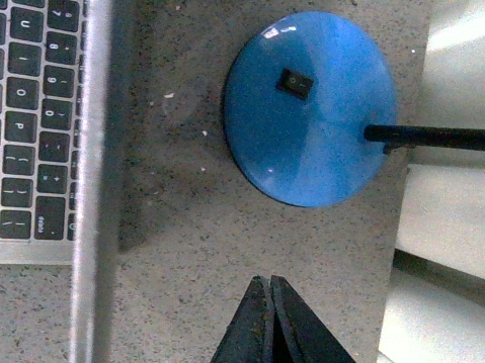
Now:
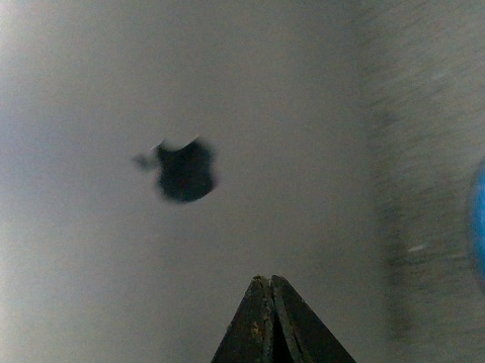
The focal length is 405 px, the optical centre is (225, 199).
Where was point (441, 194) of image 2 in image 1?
[209, 52]
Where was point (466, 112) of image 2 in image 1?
out of view
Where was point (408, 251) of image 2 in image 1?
[164, 94]
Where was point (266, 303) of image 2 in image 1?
on the gripper
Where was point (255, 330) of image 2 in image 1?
on the gripper
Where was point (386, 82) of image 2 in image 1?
out of view
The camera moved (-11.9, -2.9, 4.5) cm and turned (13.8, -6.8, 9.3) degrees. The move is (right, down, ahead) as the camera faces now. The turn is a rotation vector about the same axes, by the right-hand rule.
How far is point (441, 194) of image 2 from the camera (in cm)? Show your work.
Match in image 1: (209, 52)
Lens distortion: small
Corrected for the turn = (209, 52) rotated by (-13.8, 6.8, -9.3) degrees = (242, 156)
Parallax in x = 242 - 441 = -199 px
Pixels from centre = 242 - 225 = 17 px
Depth = (focal length * move right - pixels from centre * move ahead) / parallax = (405 * (-11.9) - 17 * 4.5) / (-199) = (-4819.5 - 76.5) / (-199) = -4896 / (-199) = 24.6 cm
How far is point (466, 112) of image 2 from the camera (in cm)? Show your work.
Match in image 1: out of view, so can't triangulate
Estimated depth: about 25.5 cm
